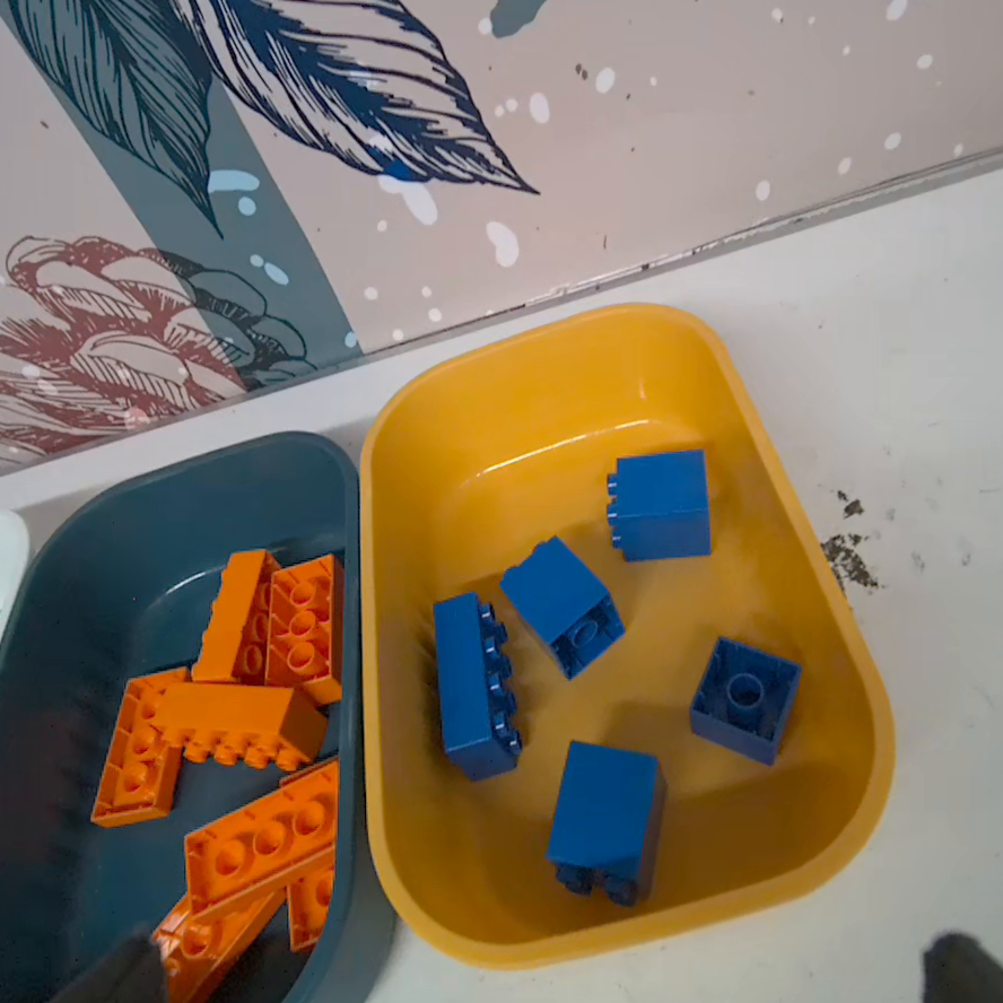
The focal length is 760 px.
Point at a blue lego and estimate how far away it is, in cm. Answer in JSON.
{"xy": [604, 828], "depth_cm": 25.3}
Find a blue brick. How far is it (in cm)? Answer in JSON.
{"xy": [748, 687], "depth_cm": 28.2}
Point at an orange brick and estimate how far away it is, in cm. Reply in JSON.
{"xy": [312, 584], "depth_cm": 35.9}
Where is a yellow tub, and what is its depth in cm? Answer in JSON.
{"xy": [493, 452], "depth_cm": 38.5}
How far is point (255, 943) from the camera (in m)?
0.293
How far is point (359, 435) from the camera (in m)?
0.446
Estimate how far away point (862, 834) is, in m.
0.205
